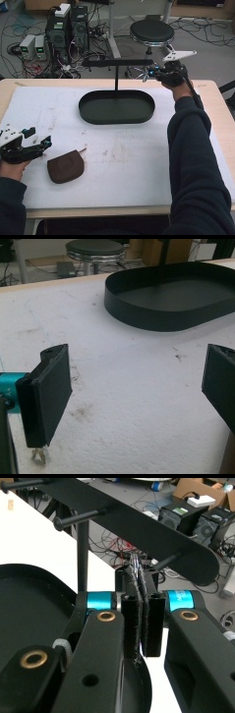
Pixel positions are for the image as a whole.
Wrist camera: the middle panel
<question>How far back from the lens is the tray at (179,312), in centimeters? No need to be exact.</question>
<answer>approximately 27 cm</answer>
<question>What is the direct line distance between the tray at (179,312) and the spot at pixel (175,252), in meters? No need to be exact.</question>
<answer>approximately 2.42 m</answer>
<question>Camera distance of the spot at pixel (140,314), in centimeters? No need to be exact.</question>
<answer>approximately 27 cm</answer>
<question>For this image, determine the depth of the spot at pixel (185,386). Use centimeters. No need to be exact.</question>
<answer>approximately 21 cm</answer>
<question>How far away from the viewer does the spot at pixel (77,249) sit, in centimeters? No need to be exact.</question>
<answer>approximately 103 cm</answer>
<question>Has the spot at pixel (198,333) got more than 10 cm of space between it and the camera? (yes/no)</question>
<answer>yes</answer>
